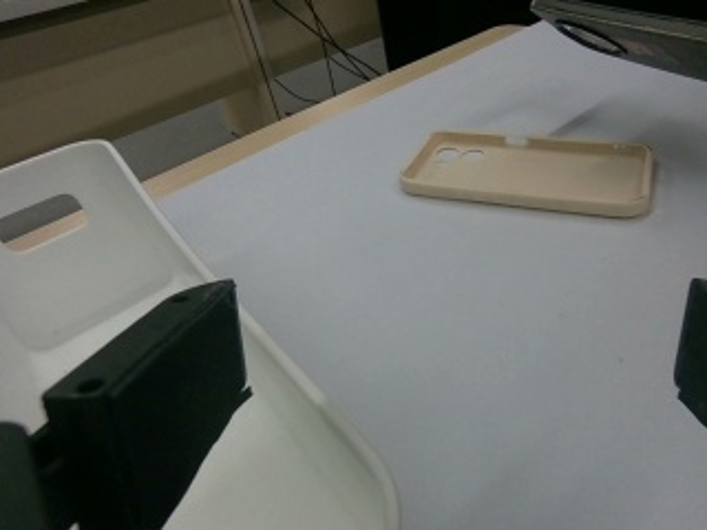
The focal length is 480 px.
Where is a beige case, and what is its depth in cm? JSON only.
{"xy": [529, 171], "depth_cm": 35.4}
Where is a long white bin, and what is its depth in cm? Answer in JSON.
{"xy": [120, 255], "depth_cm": 27.6}
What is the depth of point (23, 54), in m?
1.23
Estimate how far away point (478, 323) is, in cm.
24.9
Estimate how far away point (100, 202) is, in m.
0.26
